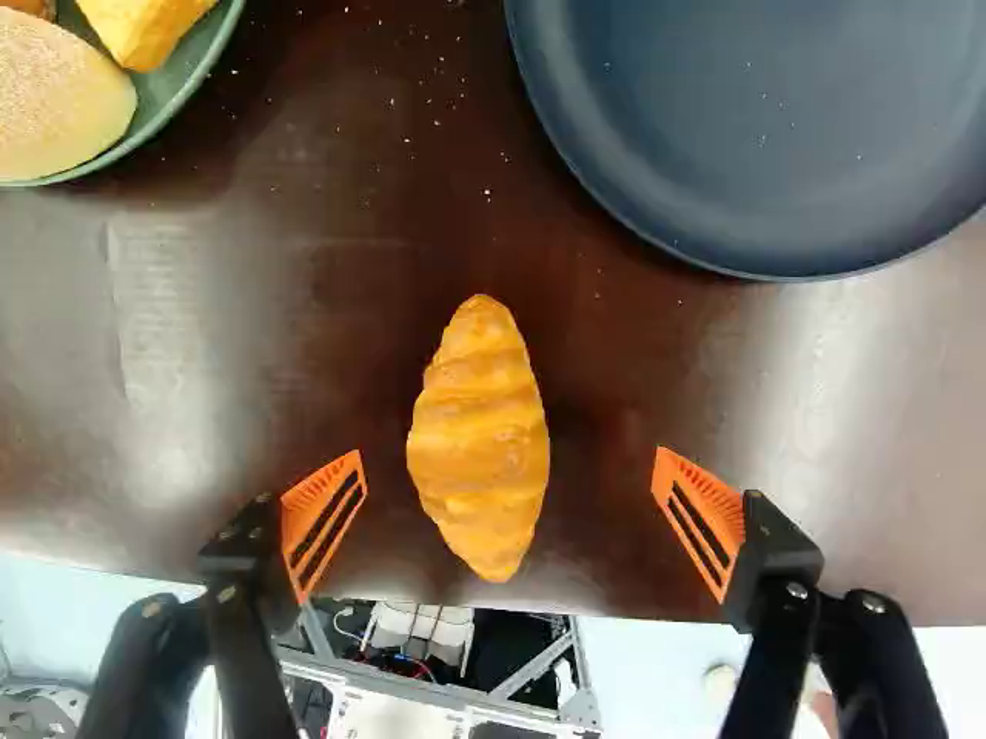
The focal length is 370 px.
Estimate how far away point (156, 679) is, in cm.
8.5
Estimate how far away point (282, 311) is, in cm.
19.0
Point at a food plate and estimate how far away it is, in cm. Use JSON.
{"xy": [174, 94], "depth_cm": 16.3}
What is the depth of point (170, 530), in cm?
21.8
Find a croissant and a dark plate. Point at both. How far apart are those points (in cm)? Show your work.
Croissant: pixel (479, 439), depth ≈ 15.4 cm
Dark plate: pixel (747, 131), depth ≈ 16.2 cm
Difference in the image plane ≈ 18.2 cm
Depth difference = 16.2 − 15.4 = 0.8 cm
Straight-line distance = √(difference in the image plane² + depth difference²) = √(18.2² + 0.8²) = 18.2 cm
